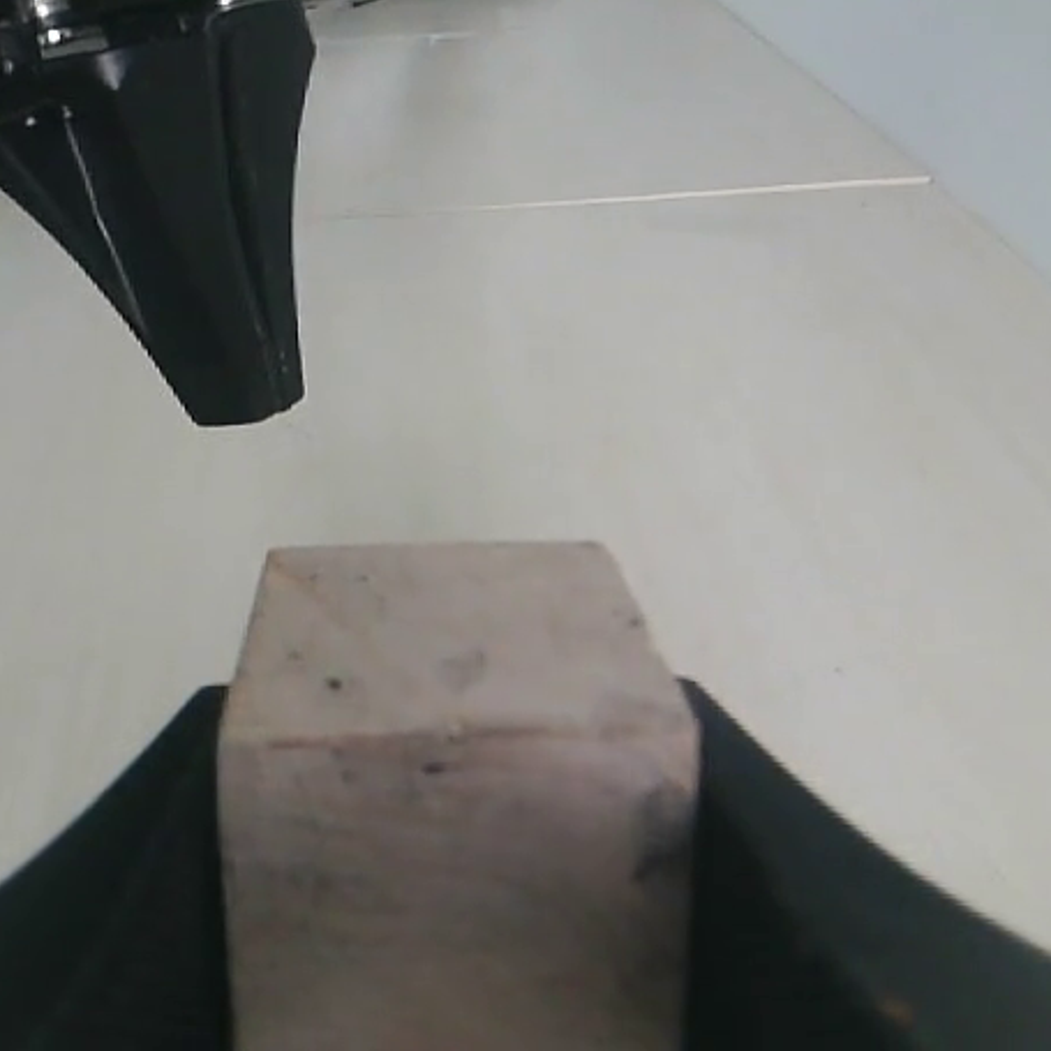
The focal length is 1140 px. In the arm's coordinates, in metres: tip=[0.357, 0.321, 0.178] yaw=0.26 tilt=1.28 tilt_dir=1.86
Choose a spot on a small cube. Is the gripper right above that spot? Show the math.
Small cube: pixel (458, 809)
Where the gripper would land: (447, 771)
Offset right in the image ~ 0.001 m
Offset up in the image ~ -0.022 m
Image right, in the arm's axes = (cos(yaw), sin(yaw)) = (cos(0.26), sin(0.26)) = (0.966, 0.257)
Image up, in the arm's axes = (-sin(yaw), cos(yaw)) = (-0.257, 0.966)
Move = offset right * image right + offset up * image up = 0.001 * (0.966, 0.257) + (-0.022) * (-0.257, 0.966) = (0.007, -0.021) m
Goal = tip + move = (0.357, 0.321) + (0.007, -0.021) = (0.364, 0.300) m
Distance to move = sqrt(0.007**2 + (-0.021)**2) = 0.022 m
Lined up (within 0.02 m)? 0.022 >= 0.02, so no
